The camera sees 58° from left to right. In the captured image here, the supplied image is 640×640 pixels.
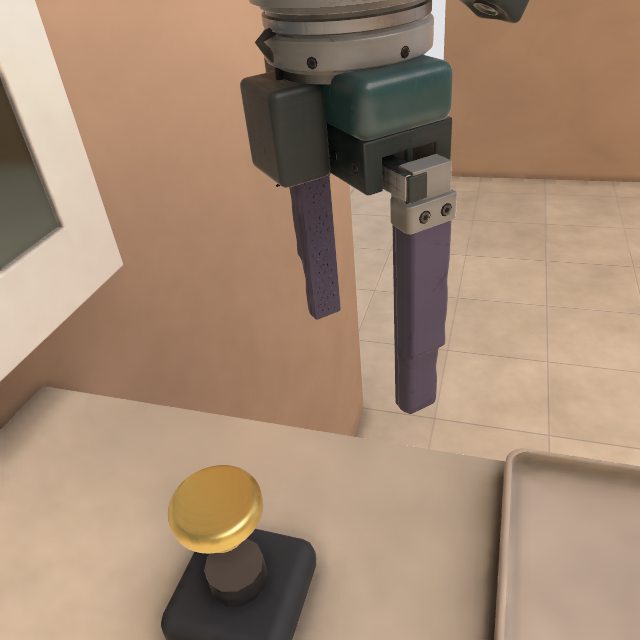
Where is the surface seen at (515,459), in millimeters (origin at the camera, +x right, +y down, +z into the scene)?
(114, 81, 337)

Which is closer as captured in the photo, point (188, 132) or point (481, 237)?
point (188, 132)

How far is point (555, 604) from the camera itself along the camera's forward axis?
27.5cm

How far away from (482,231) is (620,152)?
0.802m

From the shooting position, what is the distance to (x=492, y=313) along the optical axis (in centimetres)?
197.0

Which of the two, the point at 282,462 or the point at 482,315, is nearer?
the point at 282,462

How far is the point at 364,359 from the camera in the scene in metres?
1.836

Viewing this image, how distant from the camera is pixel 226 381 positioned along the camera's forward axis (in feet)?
2.500

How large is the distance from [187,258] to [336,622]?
1.444ft

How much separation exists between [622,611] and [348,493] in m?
0.147

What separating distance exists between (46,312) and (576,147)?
2.796m

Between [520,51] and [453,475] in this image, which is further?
[520,51]

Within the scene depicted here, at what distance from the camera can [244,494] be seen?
244 millimetres

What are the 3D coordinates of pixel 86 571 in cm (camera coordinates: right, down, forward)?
(-12.7, 13.7, 31.5)

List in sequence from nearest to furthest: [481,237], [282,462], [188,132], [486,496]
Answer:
[486,496] < [282,462] < [188,132] < [481,237]

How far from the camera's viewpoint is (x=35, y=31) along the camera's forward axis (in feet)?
1.008

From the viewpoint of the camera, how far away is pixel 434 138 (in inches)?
8.32

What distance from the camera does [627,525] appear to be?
0.998 feet

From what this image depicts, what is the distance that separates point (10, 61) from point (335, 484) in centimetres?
28.8

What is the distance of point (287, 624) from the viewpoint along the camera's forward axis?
0.264 metres

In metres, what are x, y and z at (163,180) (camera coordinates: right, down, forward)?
(-0.155, -0.138, 0.574)

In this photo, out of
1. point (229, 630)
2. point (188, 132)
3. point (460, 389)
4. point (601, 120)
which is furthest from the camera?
point (601, 120)

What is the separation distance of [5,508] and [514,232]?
2326mm
